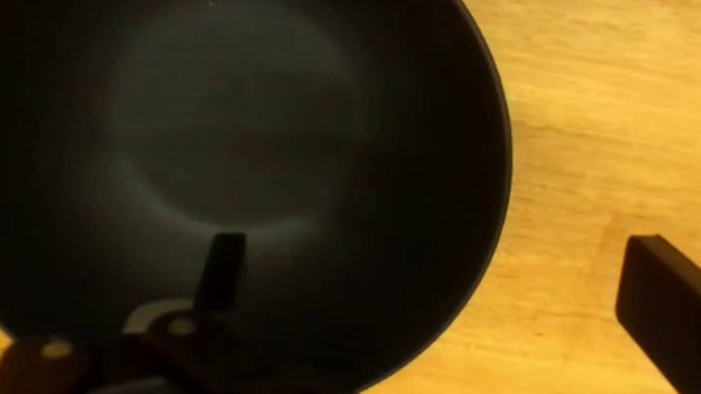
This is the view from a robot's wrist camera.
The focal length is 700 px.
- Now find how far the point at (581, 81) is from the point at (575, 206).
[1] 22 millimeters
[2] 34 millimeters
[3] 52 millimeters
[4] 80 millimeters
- [3] 52 millimeters
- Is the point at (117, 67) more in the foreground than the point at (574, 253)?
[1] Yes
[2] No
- [1] Yes
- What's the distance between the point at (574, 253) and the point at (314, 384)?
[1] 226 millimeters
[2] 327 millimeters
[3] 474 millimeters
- [1] 226 millimeters
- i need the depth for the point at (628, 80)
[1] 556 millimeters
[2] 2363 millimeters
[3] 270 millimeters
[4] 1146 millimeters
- [3] 270 millimeters
